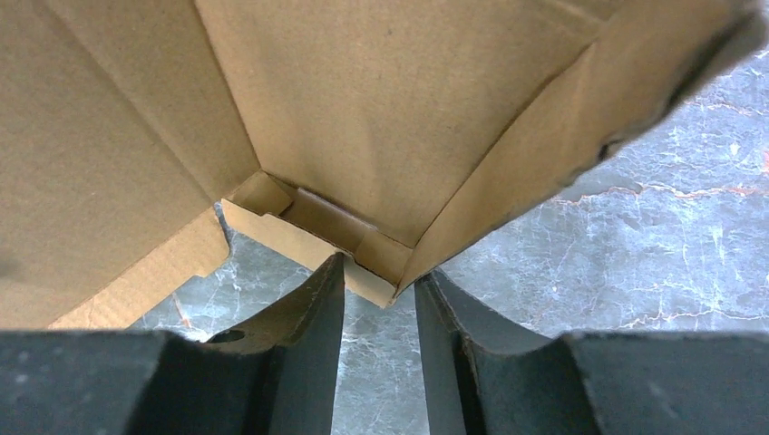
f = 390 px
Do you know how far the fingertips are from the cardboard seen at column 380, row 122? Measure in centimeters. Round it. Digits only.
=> 7
